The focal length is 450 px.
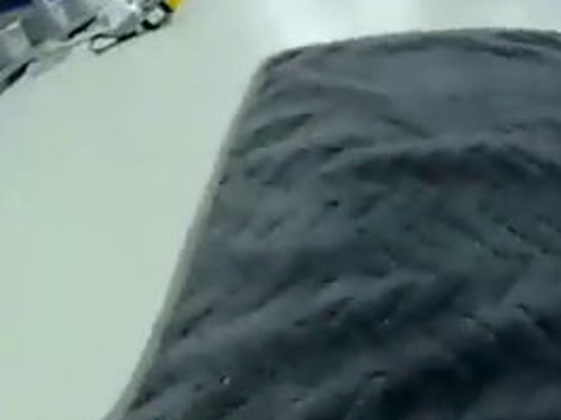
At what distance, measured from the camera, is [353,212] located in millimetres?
199

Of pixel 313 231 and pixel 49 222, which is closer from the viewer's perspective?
pixel 313 231

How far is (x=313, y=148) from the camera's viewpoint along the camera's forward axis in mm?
251

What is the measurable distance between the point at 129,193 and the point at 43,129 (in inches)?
12.08

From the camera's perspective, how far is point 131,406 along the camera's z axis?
146 millimetres

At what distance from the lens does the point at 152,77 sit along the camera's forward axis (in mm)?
502

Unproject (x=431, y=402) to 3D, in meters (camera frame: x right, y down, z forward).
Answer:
(0.048, 0.055, 0.121)

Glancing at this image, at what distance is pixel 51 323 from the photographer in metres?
0.199

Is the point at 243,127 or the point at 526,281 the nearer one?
the point at 526,281

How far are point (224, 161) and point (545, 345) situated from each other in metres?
0.204

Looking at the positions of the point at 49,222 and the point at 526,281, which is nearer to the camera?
the point at 526,281

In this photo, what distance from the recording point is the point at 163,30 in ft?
2.470

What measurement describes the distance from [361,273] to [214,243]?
0.075 meters

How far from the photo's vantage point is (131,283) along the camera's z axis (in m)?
0.206

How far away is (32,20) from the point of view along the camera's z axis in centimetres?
288.6

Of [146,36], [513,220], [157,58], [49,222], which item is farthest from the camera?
[146,36]

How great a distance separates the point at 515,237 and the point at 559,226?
24 millimetres

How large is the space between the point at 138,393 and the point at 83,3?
434.4 centimetres

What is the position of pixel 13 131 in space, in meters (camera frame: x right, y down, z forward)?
(-0.377, -0.133, 0.562)

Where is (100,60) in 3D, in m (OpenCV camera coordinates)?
(-0.311, -0.289, 0.740)

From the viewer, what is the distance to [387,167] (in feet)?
0.717

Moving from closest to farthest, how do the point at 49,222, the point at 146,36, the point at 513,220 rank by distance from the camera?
the point at 513,220 → the point at 49,222 → the point at 146,36

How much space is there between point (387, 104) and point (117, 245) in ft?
0.603
